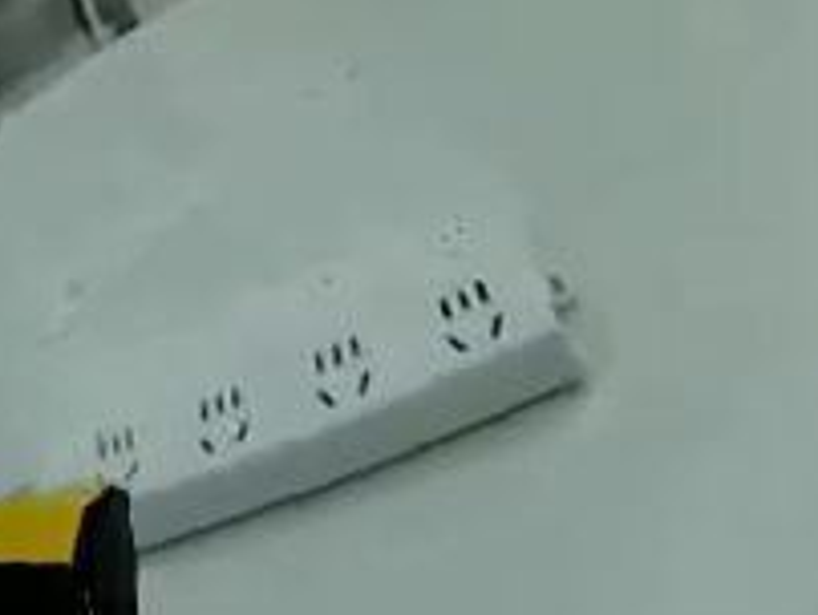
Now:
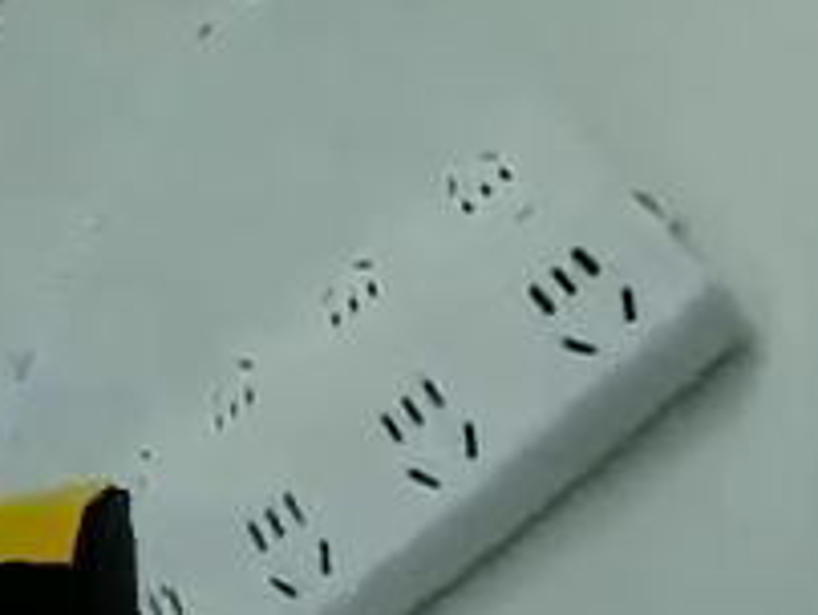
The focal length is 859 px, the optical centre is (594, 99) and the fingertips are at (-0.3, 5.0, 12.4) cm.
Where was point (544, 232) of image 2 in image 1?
[463, 266]
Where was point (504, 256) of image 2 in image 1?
[432, 275]
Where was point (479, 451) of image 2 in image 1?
[368, 392]
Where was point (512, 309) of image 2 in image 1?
[424, 309]
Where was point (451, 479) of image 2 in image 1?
[344, 405]
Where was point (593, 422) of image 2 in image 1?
[448, 397]
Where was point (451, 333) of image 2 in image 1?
[380, 314]
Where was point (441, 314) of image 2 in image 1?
[379, 301]
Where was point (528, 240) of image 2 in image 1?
[451, 269]
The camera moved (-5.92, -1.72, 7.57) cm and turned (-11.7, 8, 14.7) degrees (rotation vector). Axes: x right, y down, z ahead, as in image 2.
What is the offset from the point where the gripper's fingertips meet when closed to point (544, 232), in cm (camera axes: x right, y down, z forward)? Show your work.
In image 1: (463, 266)
Lens distortion: small
With the camera's turn undone = (463, 266) rotated by (11.7, -8, -14.7) degrees = (367, 136)
Disparity in x = 367 - 544 = -177 px
Pixels from centre = 367 - 594 = -227 px
Depth = (focal length * move right - pixels from centre * move ahead) / disparity = (859 * (-5.92) - (-227) * 7.57) / (-177) = (-5085.28 - (-1718.39)) / (-177) = -3366.89 / (-177) = 19.0 cm
Right of the camera = (x - centre x) * depth / focal length = (544 - 594) * 19.0 / 859 = -1.1 cm
Down from the camera = (y - centre y) * depth / focal length = (232 - 99) * 19.0 / 859 = 2.9 cm
From the fingertips = (right, down, depth) - fingertips = (-1.1, 2.9, 19.0) - (-0.3, 5.0, 12.4) = (-0.8, -2.1, 6.6) cm
Would the fingertips close on that exact spot? no
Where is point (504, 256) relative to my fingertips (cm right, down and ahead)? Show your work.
In image 1: (432, 275)
Lens distortion: small
With the camera's turn undone = (432, 275) rotated by (11.7, -8, -14.7) degrees = (339, 152)
Disparity in x = 339 - 504 = -165 px
Pixels from centre = 339 - 594 = -255 px
Depth = (focal length * move right - pixels from centre * move ahead) / disparity = (859 * (-5.92) - (-255) * 7.57) / (-165) = (-5085.28 - (-1930.35)) / (-165) = -3154.93 / (-165) = 19.1 cm
Right of the camera = (x - centre x) * depth / focal length = (504 - 594) * 19.1 / 859 = -2.0 cm
Down from the camera = (y - centre y) * depth / focal length = (256 - 99) * 19.1 / 859 = 3.5 cm
From the fingertips = (right, down, depth) - fingertips = (-2.0, 3.5, 19.1) - (-0.3, 5.0, 12.4) = (-1.7, -1.5, 6.7) cm
Would the fingertips close on that exact spot? no
